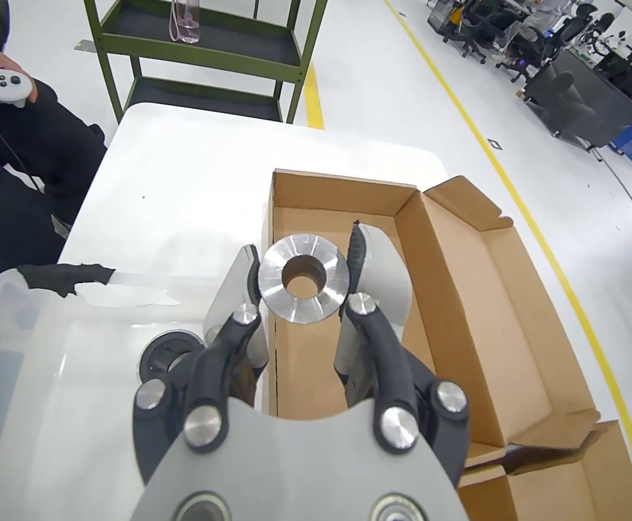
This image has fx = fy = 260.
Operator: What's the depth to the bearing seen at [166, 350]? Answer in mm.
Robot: It's roughly 209 millimeters from the lens.
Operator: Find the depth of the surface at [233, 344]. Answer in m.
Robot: It's roughly 0.080 meters from the lens.
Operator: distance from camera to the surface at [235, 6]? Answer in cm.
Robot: It's roughly 123.7 centimeters from the lens.
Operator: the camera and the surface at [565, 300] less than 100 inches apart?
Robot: yes
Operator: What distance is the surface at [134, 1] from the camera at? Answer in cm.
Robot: Around 79.3 centimeters.
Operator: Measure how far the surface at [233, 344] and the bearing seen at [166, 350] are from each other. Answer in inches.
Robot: Just about 6.6 inches.
